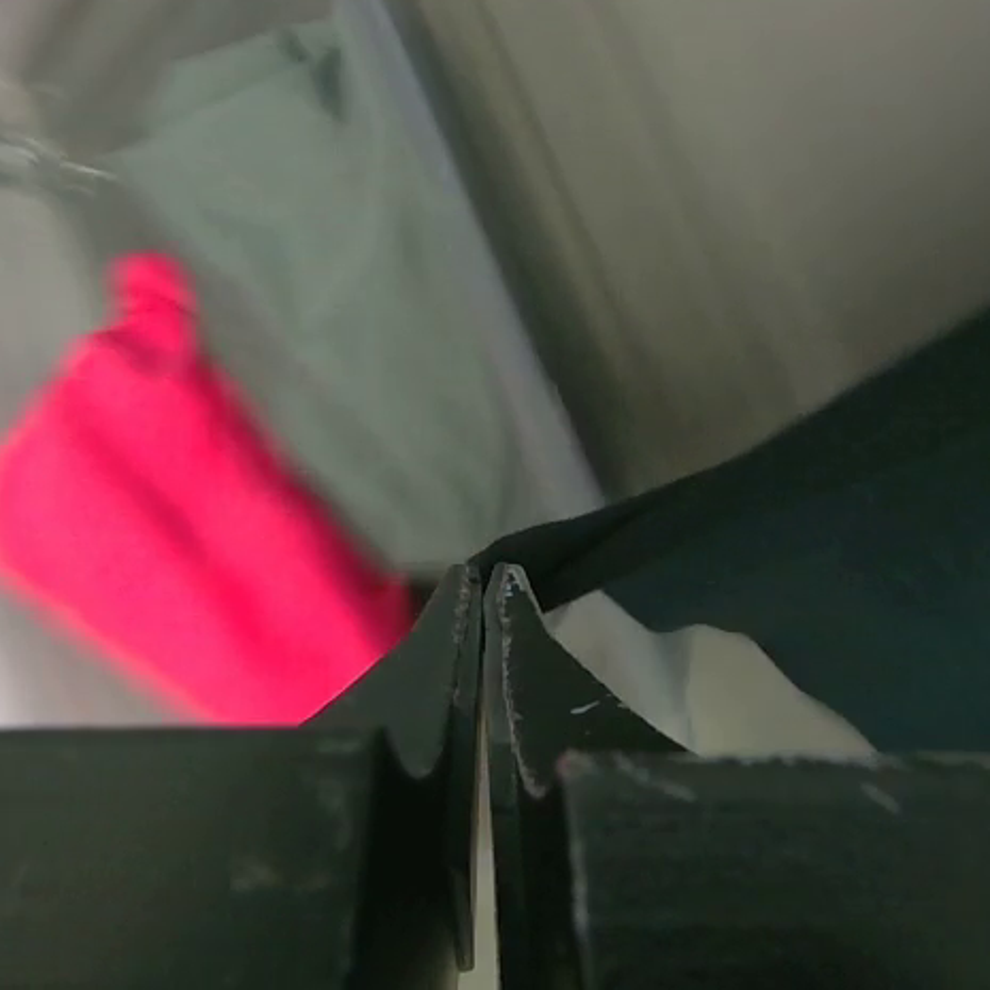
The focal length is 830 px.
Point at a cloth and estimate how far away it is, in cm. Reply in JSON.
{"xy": [139, 509], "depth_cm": 33.1}
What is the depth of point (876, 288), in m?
0.233
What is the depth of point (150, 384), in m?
0.340
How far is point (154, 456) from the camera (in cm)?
33.4
